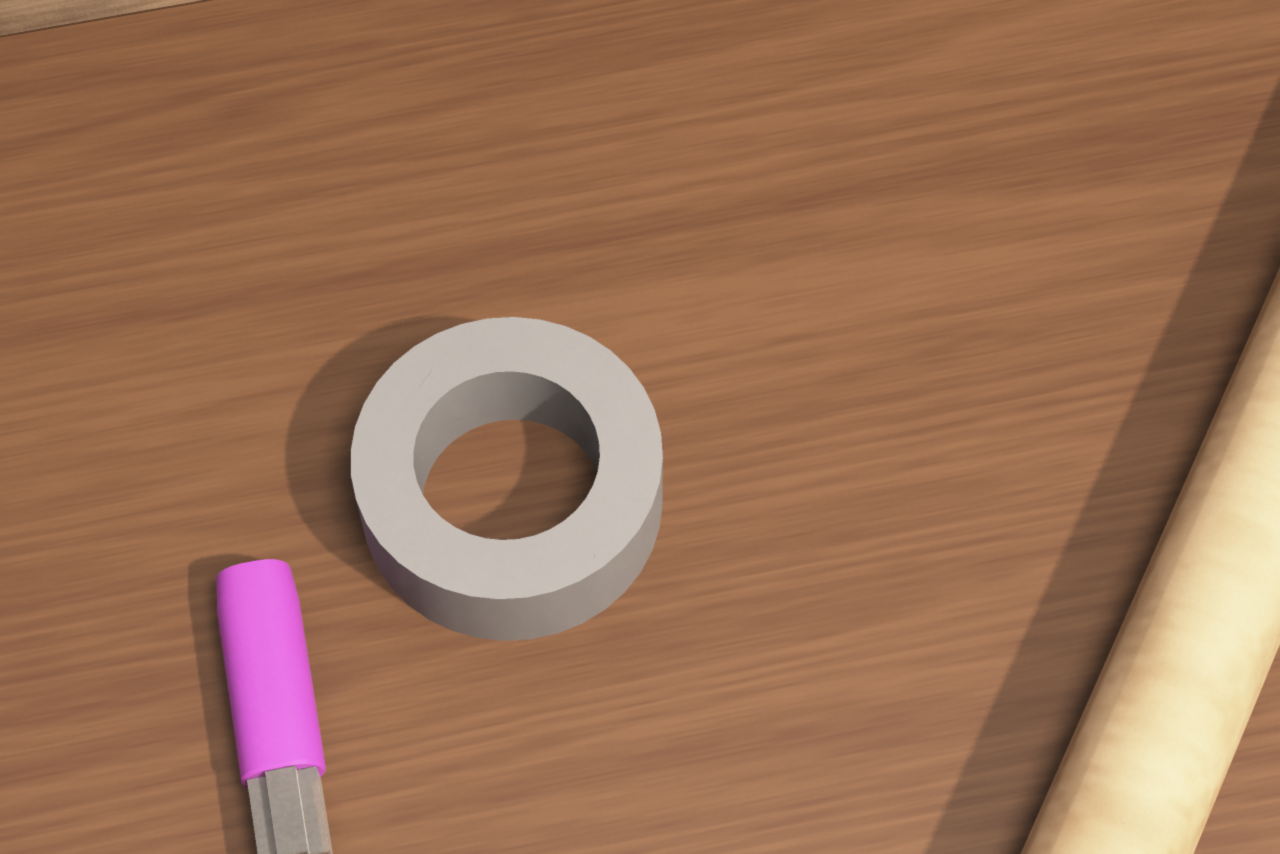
**Hey, how wide's the roll of tape @ column 477, row 394 (millimetres)? Leave out the unit.**
53

**How far does the plug @ column 273, row 707 sit from the roll of tape @ column 477, row 394 (millimetres)? Leave out the unit.**
67

**Please report the distance between the lens and the roll of tape @ column 477, row 394. Give it in millimetres. Leave out the unit.**
460

**How far does the plug @ column 273, row 707 lie from the point of view of this shot (millimetres)? Leave out the unit.**
435

